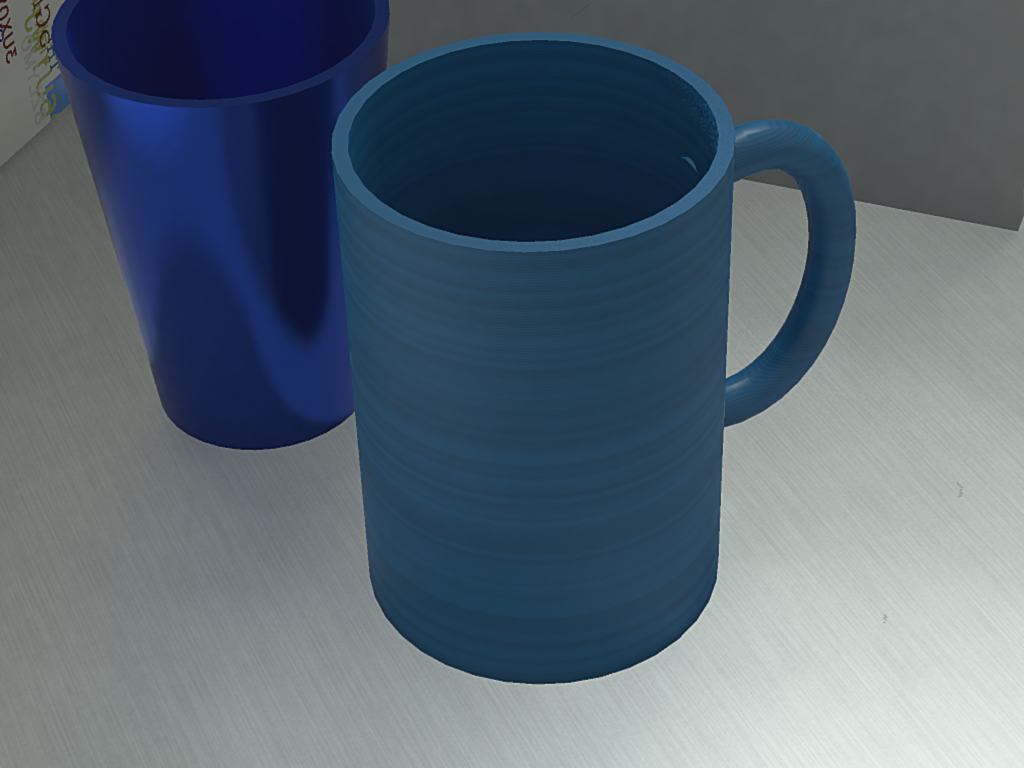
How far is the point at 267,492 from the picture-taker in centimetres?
51.2

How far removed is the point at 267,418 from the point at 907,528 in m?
0.142

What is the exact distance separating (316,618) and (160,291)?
0.078 meters

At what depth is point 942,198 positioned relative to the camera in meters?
0.584

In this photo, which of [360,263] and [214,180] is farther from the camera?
[214,180]

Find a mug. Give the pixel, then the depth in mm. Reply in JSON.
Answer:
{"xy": [557, 351], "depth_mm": 411}

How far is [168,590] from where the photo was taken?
19.22 inches

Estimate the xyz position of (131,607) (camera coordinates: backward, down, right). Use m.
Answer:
(-0.485, 0.047, -0.079)

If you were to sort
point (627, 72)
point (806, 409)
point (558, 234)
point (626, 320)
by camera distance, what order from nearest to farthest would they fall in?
point (626, 320) < point (627, 72) < point (558, 234) < point (806, 409)

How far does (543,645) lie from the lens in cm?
45.7

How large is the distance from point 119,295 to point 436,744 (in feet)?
0.560

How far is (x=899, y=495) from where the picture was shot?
505 millimetres

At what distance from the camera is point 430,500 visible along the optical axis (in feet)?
1.450

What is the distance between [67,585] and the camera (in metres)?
0.490

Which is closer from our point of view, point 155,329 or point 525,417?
point 525,417

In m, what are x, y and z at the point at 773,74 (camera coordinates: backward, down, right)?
(-0.580, -0.077, 0.065)

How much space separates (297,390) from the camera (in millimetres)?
513

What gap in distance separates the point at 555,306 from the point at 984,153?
203 millimetres
